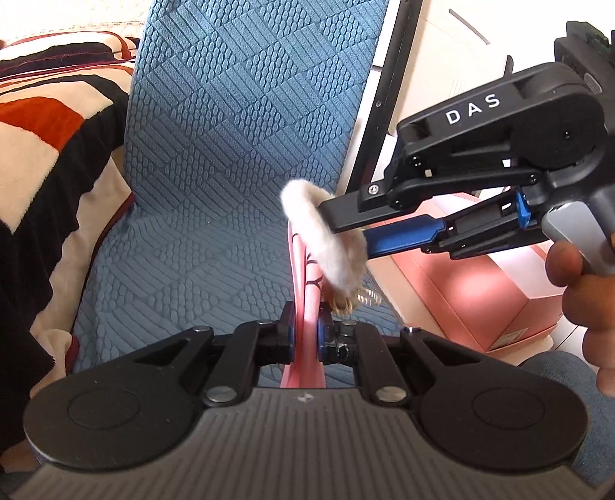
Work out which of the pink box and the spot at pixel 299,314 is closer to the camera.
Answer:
spot at pixel 299,314
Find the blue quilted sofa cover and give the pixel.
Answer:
215,154
